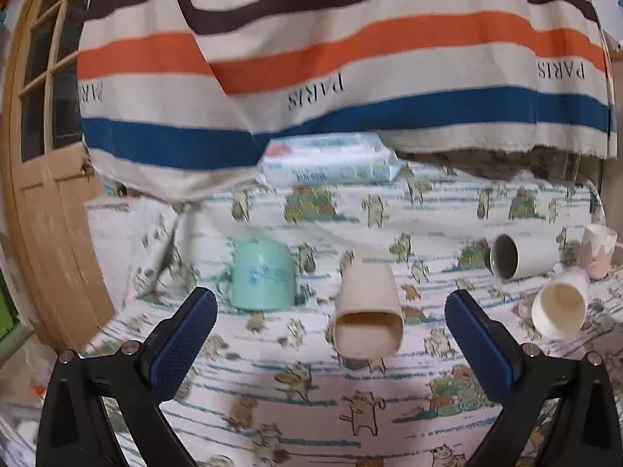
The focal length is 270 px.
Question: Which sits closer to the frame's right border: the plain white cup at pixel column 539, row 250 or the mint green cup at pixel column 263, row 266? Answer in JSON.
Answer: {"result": "the plain white cup"}

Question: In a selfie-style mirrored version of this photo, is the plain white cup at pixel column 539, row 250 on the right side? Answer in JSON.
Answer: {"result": "no"}

